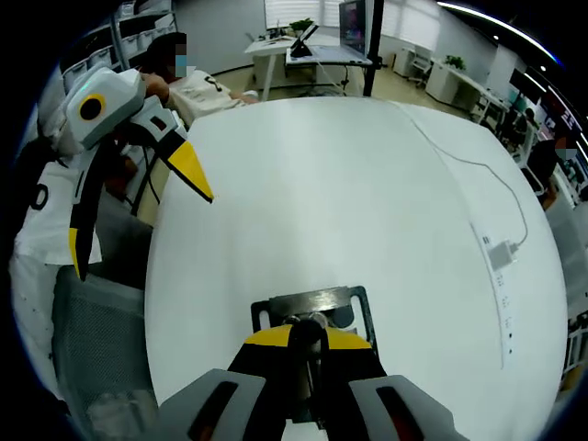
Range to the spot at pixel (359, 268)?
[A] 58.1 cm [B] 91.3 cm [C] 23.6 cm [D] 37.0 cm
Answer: [C] 23.6 cm
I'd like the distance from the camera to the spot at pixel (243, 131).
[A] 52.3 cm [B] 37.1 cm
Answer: [B] 37.1 cm
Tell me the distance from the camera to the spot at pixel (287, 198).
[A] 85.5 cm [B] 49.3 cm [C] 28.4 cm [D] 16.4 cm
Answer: [C] 28.4 cm
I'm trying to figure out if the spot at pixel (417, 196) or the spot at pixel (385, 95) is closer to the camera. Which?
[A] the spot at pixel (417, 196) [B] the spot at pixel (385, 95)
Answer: [A] the spot at pixel (417, 196)
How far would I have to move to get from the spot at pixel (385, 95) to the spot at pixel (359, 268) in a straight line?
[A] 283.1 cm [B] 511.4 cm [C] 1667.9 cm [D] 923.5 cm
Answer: [A] 283.1 cm
